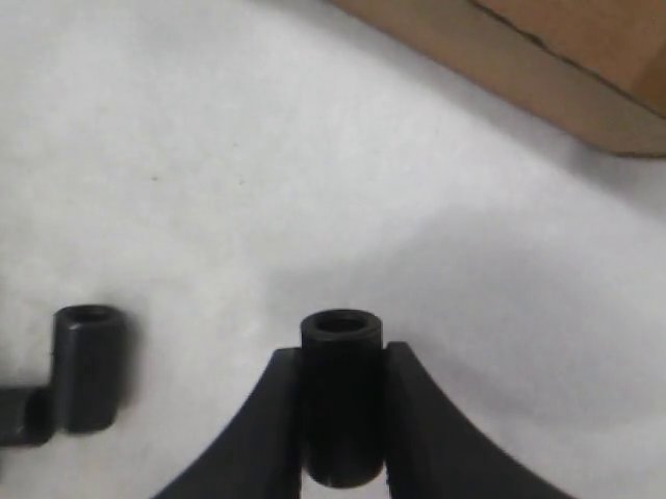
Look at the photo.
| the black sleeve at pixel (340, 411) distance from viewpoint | 10 cm |
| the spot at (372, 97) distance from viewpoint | 17 cm |
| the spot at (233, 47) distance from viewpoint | 17 cm |
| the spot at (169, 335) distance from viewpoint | 19 cm |
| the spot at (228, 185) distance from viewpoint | 18 cm |
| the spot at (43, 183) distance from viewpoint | 18 cm |
